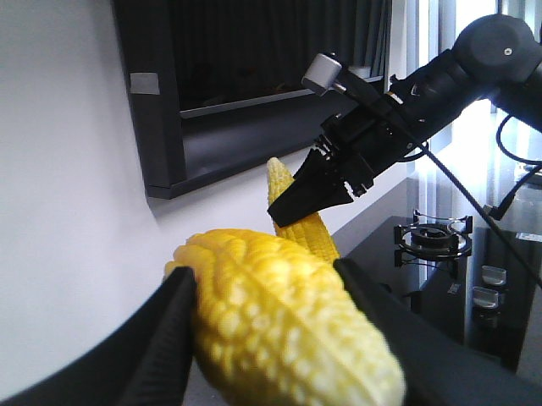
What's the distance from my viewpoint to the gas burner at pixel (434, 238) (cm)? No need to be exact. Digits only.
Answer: 101
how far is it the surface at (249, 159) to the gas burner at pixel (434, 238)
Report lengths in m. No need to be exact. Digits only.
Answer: 0.52
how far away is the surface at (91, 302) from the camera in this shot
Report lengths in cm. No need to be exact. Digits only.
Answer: 62
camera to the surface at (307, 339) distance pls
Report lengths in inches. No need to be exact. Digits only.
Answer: 3
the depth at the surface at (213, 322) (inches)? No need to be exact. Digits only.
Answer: 3
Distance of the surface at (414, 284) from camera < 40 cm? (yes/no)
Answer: No
